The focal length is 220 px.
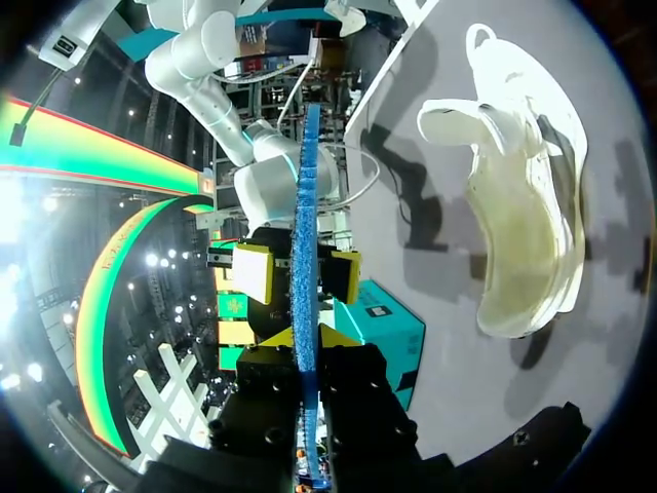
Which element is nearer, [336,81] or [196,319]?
[336,81]

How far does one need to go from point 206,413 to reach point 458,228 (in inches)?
311.48

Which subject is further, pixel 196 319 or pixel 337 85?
pixel 196 319

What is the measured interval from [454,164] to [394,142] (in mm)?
232

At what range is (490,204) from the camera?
0.132 meters

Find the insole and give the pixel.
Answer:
(306,205)

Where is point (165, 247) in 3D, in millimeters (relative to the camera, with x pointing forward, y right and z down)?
(4423, -3882, 24)

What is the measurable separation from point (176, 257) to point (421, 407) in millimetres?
6006

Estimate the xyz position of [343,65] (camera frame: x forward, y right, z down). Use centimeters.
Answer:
(222.1, 30.3, -249.4)

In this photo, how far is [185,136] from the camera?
4.698 meters

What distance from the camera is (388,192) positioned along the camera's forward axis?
1.808 feet

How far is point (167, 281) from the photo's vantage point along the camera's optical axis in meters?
4.465

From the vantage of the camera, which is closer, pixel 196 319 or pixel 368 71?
pixel 368 71

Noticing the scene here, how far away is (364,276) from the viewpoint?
32.62 inches

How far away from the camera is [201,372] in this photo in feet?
16.642

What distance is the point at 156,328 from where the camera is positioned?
3839 millimetres

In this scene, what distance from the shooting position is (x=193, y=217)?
5.522 m

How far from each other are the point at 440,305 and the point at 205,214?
653.0cm
